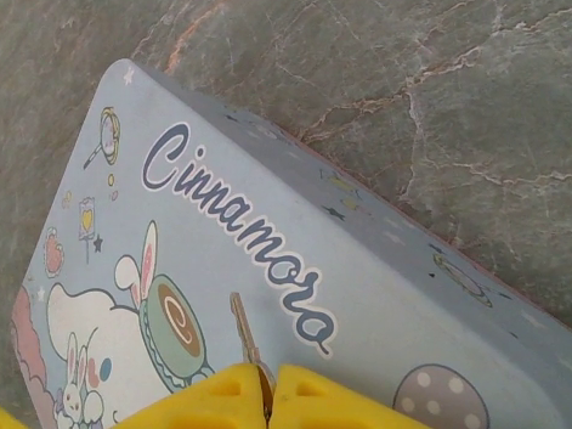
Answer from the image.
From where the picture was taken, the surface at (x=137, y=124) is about 14.5 centimetres away.
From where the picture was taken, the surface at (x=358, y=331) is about 9.2 centimetres away.
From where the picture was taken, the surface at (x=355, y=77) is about 19.0 centimetres away.
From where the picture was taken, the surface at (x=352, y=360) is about 9.2 centimetres away.
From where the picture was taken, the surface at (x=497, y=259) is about 14.7 centimetres away.
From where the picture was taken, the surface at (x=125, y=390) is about 13.6 centimetres away.
